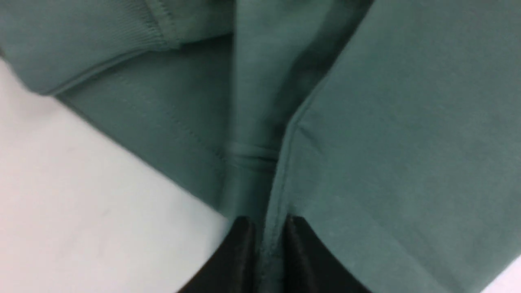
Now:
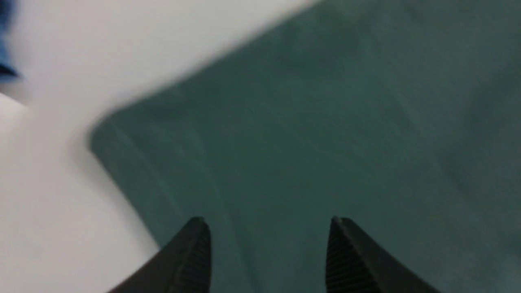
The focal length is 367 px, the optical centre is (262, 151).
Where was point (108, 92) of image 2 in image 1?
out of view
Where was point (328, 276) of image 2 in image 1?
on the gripper
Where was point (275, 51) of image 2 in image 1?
out of view
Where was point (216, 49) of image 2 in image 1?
out of view
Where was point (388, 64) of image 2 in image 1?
out of view
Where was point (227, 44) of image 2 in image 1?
out of view
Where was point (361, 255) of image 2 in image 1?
on the gripper
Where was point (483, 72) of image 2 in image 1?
out of view
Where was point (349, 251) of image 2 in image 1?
on the gripper
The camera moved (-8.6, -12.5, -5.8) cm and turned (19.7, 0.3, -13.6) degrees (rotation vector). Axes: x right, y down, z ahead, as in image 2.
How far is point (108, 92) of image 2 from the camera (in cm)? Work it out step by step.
In image 1: out of view, so can't triangulate
Estimated depth ≈ 20.5 cm
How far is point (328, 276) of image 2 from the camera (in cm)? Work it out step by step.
In image 1: it moves with the camera, so can't triangulate
Estimated depth ≈ 11.7 cm
